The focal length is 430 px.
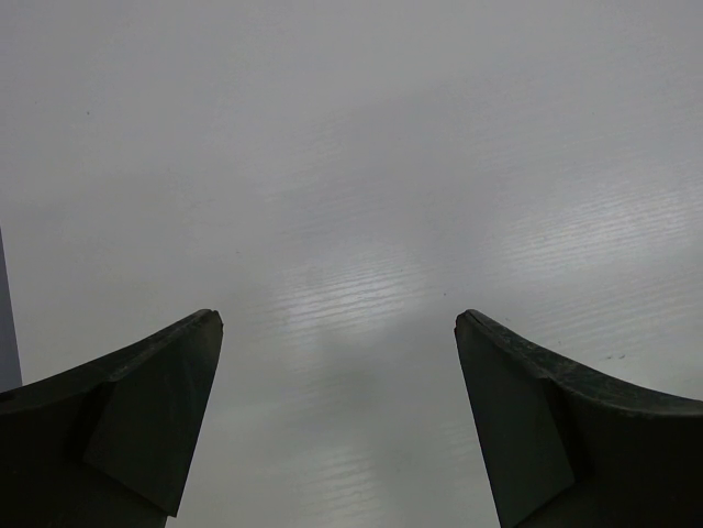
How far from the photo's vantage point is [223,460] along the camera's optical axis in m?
0.254

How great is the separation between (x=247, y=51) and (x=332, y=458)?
10.35 inches

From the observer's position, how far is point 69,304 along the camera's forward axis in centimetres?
27.4

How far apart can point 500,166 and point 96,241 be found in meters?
0.261

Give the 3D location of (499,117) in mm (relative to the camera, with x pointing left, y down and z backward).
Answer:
(-89, -94, -262)

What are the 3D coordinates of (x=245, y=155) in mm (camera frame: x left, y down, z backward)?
(70, -73, -274)

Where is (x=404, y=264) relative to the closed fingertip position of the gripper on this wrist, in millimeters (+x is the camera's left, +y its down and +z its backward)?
(-36, -20, -108)

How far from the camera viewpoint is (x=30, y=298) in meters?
0.277

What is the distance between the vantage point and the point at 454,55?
26.9 centimetres

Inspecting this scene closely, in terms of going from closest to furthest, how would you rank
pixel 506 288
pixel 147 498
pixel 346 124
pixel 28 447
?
pixel 28 447, pixel 147 498, pixel 506 288, pixel 346 124

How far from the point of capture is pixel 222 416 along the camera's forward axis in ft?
0.844

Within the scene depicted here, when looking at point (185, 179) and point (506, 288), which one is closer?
point (506, 288)

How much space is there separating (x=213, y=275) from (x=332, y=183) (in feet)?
0.307

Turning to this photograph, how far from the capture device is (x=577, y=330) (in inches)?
9.59

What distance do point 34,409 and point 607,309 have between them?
26.3 centimetres

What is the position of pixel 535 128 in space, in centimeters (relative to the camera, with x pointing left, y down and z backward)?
(-11.0, -8.6, -25.9)

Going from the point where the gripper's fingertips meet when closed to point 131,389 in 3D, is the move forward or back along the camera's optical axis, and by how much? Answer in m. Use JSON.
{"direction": "back", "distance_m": 0.058}

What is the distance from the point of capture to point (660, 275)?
243 mm

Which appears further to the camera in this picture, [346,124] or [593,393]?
[346,124]

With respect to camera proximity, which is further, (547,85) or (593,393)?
(547,85)

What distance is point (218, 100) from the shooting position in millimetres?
281

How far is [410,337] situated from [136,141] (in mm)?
219

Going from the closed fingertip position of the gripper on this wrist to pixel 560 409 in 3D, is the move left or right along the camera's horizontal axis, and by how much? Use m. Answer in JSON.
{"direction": "right", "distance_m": 0.043}

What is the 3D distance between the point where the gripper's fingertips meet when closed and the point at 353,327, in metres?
0.108

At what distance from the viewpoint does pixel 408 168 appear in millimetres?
264

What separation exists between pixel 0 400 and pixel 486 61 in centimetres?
28.5

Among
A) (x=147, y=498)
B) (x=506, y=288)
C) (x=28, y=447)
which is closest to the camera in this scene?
(x=28, y=447)
